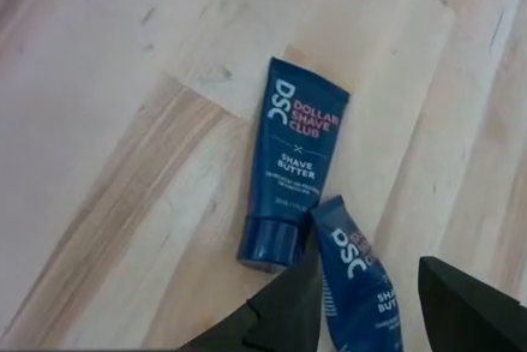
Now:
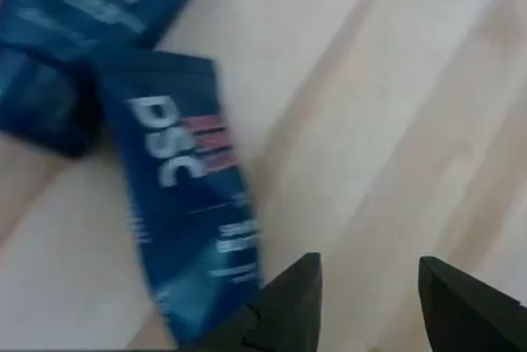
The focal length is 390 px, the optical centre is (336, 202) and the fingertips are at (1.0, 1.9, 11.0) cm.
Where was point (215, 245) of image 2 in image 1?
[377, 308]
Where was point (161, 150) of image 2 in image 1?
[347, 258]
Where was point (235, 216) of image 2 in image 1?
[384, 289]
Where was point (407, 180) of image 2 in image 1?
[460, 242]
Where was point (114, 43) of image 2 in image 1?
[311, 204]
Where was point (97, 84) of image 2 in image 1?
[316, 230]
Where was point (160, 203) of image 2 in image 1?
[344, 289]
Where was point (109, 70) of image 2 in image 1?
[317, 220]
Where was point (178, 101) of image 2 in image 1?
[344, 228]
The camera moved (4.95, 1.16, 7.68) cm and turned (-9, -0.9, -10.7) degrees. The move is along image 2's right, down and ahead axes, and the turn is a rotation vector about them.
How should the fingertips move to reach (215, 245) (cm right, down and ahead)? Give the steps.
In image 1: (377, 308)
Lens distortion: small
With the camera's turn undone = (377, 308) rotated by (9, 0.9, 10.7) degrees = (368, 251)
Disparity in x = 368 - 215 = 153 px
Pixels from centre = 368 - 336 = 32 px
Depth = (focal length * move right - pixels from centre * move ahead) / disparity = (390 * 4.95 - 32 * 7.68) / 153 = (1930.5 - 245.76) / 153 = 1684.74 / 153 = 11.0 cm
Right of the camera = (x - centre x) * depth / focal length = (215 - 336) * 11.0 / 390 = -3.4 cm
Down from the camera = (y - centre y) * depth / focal length = (245 - 202) * 11.0 / 390 = 1.2 cm
Offset = (right, down, depth) - fingertips = (-3.4, 1.2, 11.0) - (1.0, 1.9, 11.0) = (-4.4, -0.7, 0.0) cm
Would the fingertips close on that exact spot? maybe
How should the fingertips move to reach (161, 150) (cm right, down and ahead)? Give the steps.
In image 1: (347, 258)
Lens distortion: small
With the camera's turn undone = (347, 258) rotated by (9, 0.9, 10.7) degrees = (348, 198)
Disparity in x = 348 - 161 = 187 px
Pixels from centre = 348 - 336 = 12 px
Depth = (focal length * move right - pixels from centre * move ahead) / disparity = (390 * 4.95 - 12 * 7.68) / 187 = (1930.5 - 92.16) / 187 = 1838.34 / 187 = 9.8 cm
Right of the camera = (x - centre x) * depth / focal length = (161 - 336) * 9.8 / 390 = -4.4 cm
Down from the camera = (y - centre y) * depth / focal length = (150 - 202) * 9.8 / 390 = -1.3 cm
Offset = (right, down, depth) - fingertips = (-4.4, -1.3, 9.8) - (1.0, 1.9, 11.0) = (-5.4, -3.2, -1.2) cm
Would the fingertips close on that exact spot? no
